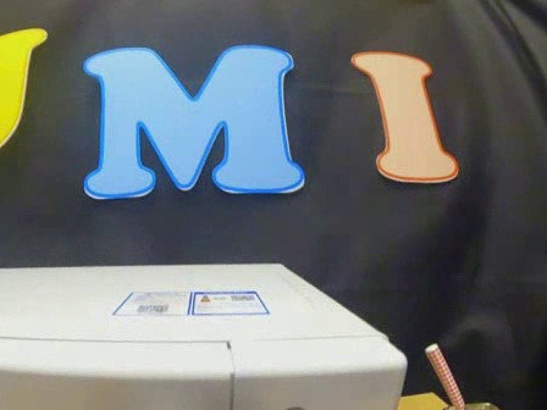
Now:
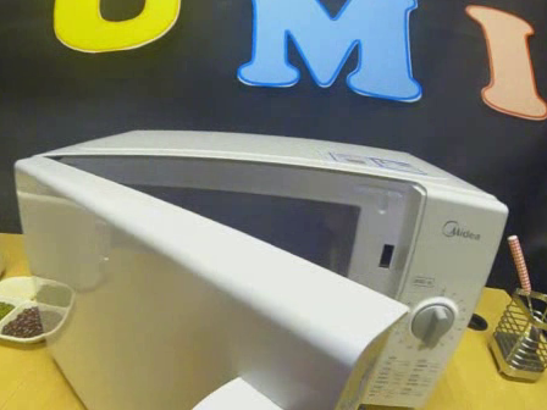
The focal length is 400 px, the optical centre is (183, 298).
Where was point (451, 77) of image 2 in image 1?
[339, 148]
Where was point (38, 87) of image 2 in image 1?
out of view
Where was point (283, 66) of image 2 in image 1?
[136, 169]
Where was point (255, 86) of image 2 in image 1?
[105, 198]
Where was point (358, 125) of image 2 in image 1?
[230, 231]
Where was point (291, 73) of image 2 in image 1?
[145, 178]
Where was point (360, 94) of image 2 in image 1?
[229, 192]
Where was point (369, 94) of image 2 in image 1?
[240, 190]
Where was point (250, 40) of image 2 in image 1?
[98, 141]
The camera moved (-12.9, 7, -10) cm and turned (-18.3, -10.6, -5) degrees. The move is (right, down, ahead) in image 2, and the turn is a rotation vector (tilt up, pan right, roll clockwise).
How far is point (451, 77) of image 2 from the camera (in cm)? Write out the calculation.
Match in image 1: (339, 148)
Lens distortion: too large to triangulate
Estimated depth ≈ 49.1 cm
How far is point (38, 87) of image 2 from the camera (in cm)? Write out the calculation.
Match in image 1: out of view, so can't triangulate
Estimated depth ≈ 69.8 cm
